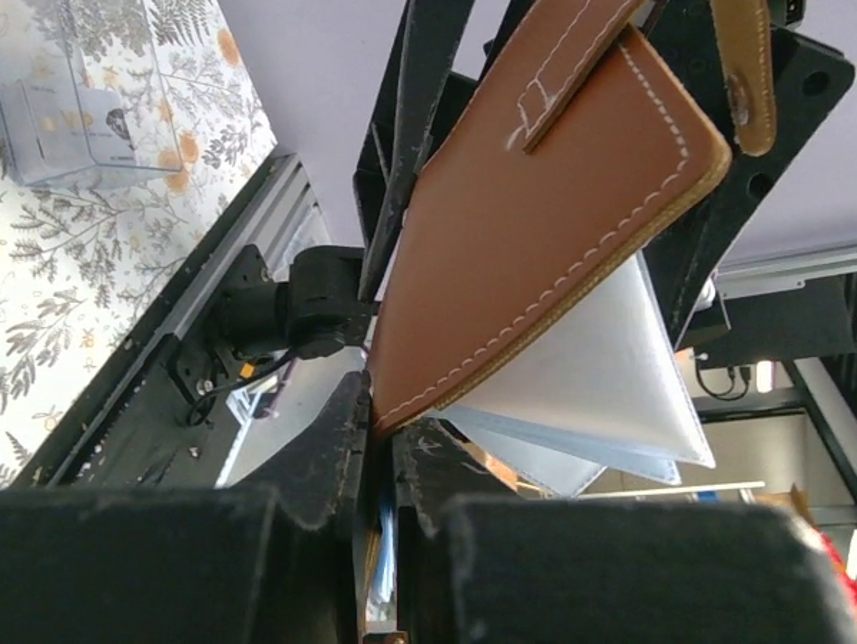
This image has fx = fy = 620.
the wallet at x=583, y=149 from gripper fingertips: 7.4 cm
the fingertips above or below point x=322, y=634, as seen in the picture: above
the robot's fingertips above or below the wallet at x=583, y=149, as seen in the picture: below
